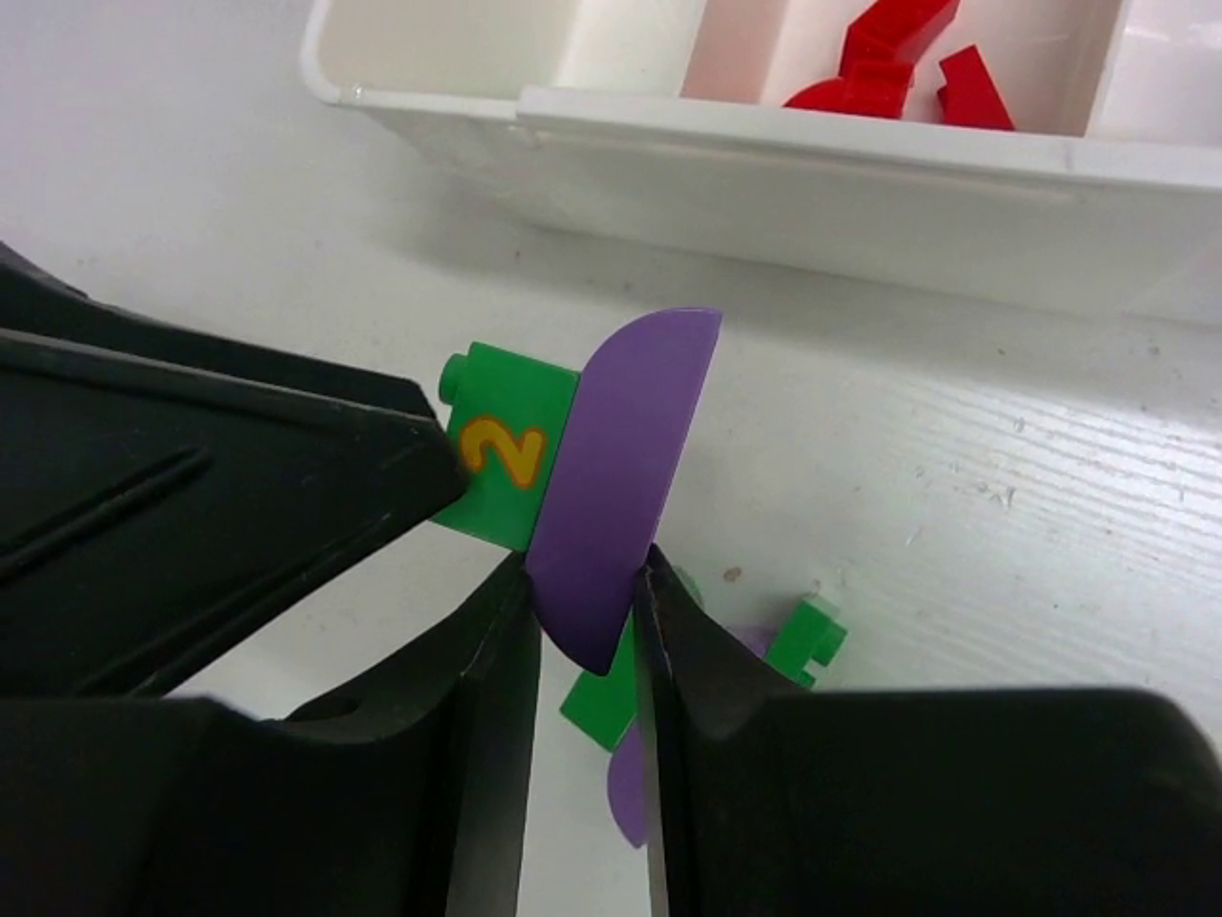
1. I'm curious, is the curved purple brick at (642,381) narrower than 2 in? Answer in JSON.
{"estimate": true}
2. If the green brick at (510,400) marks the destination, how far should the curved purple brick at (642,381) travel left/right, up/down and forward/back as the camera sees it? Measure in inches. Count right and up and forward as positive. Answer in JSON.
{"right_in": -0.8, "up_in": -0.1, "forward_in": 0.1}
